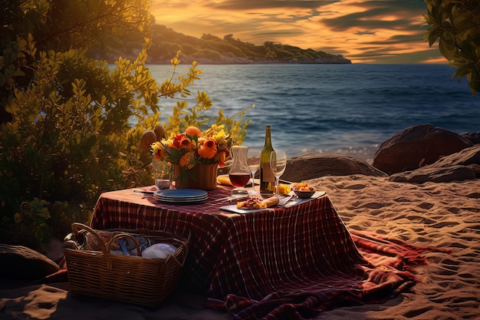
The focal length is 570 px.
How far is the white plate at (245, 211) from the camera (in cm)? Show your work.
Edges: (220, 206), (263, 211)
Real span: about 29.1 cm
Span in pixels = sqrt((263 - 220)^2 + (211 - 206)^2) = 43 px
Depth = focal length * real span / span in pixels = 570 * 29.1 / 43 = 385.7 cm
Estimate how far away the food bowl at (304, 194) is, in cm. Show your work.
Edges: (293, 191), (315, 192)
Real span: about 16.0 cm
Span in pixels = sqrt((315 - 293)^2 + (192 - 191)^2) = 22 px
Depth = focal length * real span / span in pixels = 570 * 16.0 / 22 = 414.5 cm
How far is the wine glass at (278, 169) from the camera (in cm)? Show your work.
Edges: (278, 150), (278, 194)
Real span: about 32.3 cm
Span in pixels = 194 - 150 = 44 px
Depth = focal length * real span / span in pixels = 570 * 32.3 / 44 = 418.4 cm
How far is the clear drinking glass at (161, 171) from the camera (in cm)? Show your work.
Edges: (161, 160), (163, 189)
Real span: about 22.5 cm
Span in pixels = sqrt((163 - 161)^2 + (189 - 160)^2) = 29 px
Depth = focal length * real span / span in pixels = 570 * 22.5 / 29 = 442.2 cm
